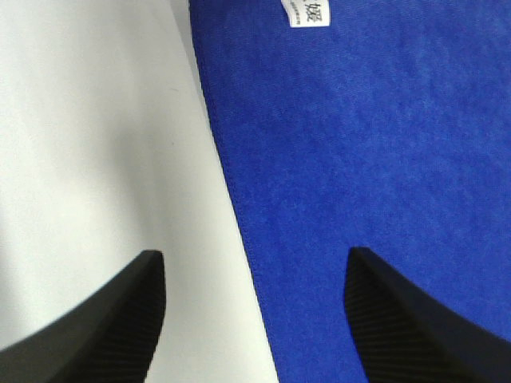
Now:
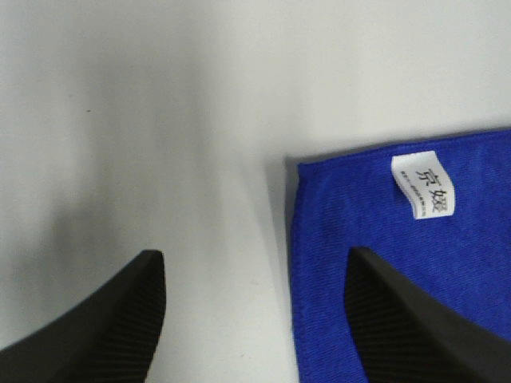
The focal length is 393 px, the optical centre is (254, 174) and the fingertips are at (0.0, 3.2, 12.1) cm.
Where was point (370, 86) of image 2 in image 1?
out of view
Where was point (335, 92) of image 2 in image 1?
out of view
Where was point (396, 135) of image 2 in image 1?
out of view
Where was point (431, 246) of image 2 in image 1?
[323, 60]
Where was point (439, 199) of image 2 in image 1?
[313, 11]
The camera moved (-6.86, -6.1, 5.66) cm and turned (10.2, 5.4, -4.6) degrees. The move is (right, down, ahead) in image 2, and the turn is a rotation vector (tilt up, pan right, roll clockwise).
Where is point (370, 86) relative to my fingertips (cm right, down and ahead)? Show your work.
Same point in image 1: out of view, so can't triangulate
Depth by eye ≈ 19.2 cm
Right of the camera = (x - centre x) × depth / focal length = (370 - 254) × 19.2 / 393 = 5.7 cm
Down from the camera = (y - centre y) × depth / focal length = (86 - 174) × 19.2 / 393 = -4.3 cm
From the fingertips = (right, down, depth) - fingertips = (5.7, -4.3, 19.2) - (0.0, 3.2, 12.1) = (5.7, -7.5, 7.1) cm
Between the fingers? no
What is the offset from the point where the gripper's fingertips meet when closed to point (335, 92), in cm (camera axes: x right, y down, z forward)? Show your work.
Same point in image 1: out of view, so can't triangulate
Depth by eye ≈ 18.6 cm
Right of the camera = (x - centre x) × depth / focal length = (335 - 254) × 18.6 / 393 = 3.8 cm
Down from the camera = (y - centre y) × depth / focal length = (92 - 174) × 18.6 / 393 = -3.9 cm
From the fingertips = (right, down, depth) - fingertips = (3.8, -3.9, 18.6) - (0.0, 3.2, 12.1) = (3.8, -7.1, 6.5) cm
Between the fingers? no
